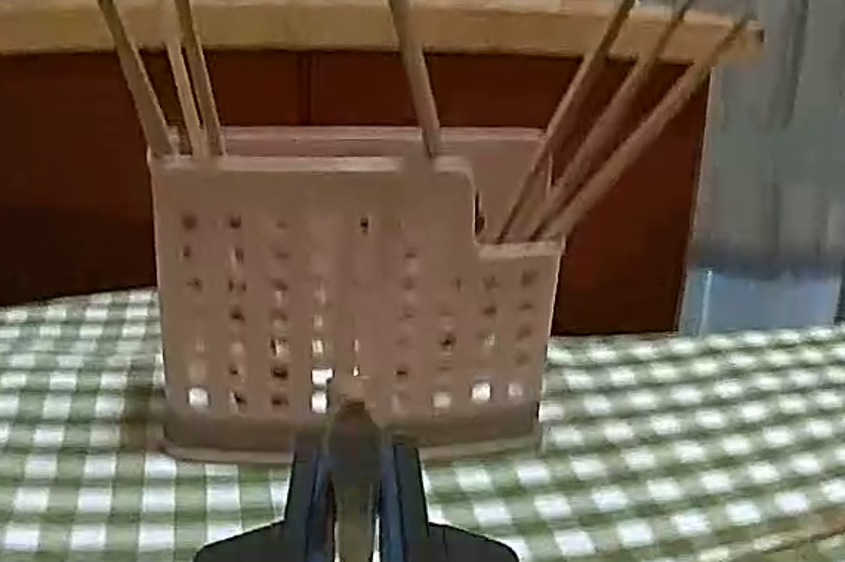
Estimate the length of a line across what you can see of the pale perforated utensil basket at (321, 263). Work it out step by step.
Physical size ≈ 17.8 cm
Edge pixels: (160, 296), (555, 284)
Size in the image = √((555 - 160)² + (296 - 284)²) = 395 px
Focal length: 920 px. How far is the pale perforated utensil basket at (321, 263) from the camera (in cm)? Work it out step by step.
Depth = focal length · physical size / size in the image = 920 · 17.8 / 395 = 41.5 cm
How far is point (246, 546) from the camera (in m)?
0.096
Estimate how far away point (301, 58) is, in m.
0.743
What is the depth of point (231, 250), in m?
0.386
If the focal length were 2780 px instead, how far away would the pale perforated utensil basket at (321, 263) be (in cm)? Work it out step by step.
Depth = focal length · physical size / size in the image = 2780 · 17.8 / 395 = 125.3 cm
